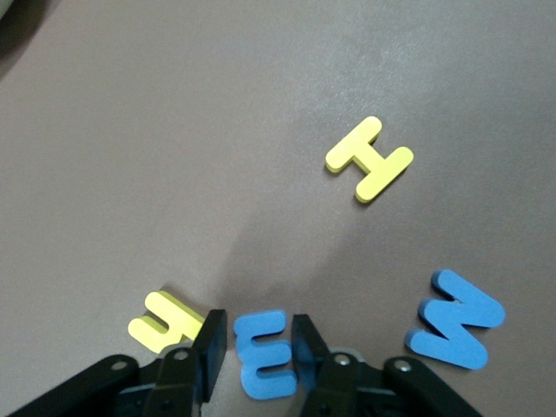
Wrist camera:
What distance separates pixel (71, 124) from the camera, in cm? 17.9 centimeters.
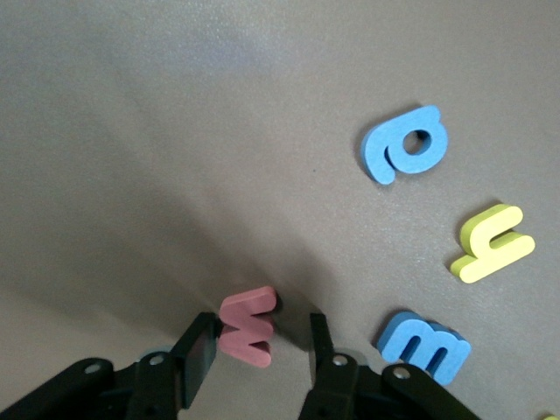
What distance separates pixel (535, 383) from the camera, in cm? 16.3 centimeters.
